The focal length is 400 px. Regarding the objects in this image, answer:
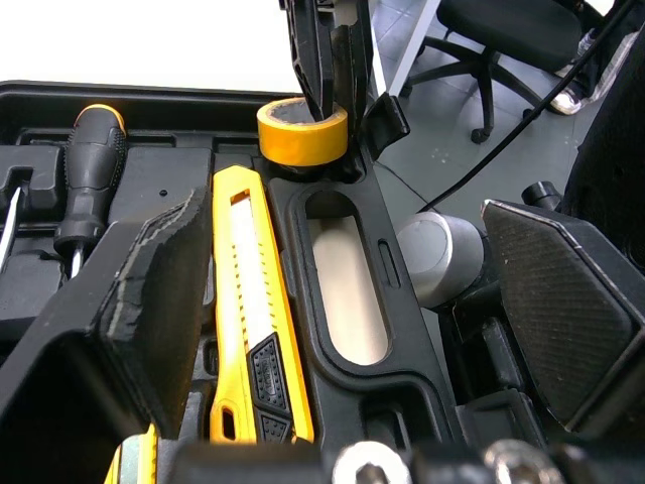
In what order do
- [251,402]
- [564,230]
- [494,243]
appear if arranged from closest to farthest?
[564,230] < [494,243] < [251,402]

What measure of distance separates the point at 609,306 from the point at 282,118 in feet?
0.613

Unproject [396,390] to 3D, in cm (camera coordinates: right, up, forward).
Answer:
(3.1, -6.2, 16.3)

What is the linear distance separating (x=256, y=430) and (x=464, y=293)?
0.834 feet

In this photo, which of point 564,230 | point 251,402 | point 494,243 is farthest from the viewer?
point 251,402

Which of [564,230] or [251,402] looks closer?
[564,230]

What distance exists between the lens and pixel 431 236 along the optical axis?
374mm

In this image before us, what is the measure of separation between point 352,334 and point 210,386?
0.064 metres

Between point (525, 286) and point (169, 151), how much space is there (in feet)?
0.638

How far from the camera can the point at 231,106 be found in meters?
0.243

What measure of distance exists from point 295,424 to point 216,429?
0.095ft

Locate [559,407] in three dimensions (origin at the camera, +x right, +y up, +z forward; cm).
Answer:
(4.5, -3.2, 7.3)

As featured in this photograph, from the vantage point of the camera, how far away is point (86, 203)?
0.604 ft

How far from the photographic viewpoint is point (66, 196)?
192 millimetres

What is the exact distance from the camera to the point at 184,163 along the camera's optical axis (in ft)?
0.703

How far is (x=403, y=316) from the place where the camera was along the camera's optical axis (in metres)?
0.181

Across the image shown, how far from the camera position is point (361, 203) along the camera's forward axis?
217mm

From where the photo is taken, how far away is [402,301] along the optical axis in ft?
0.610

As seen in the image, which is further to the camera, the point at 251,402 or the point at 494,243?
the point at 251,402

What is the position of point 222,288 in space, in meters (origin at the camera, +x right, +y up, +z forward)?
(-0.043, -0.021, 0.174)

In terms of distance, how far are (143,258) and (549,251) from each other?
0.239 ft

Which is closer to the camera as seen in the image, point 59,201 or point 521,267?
point 521,267

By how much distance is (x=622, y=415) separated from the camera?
0.200ft
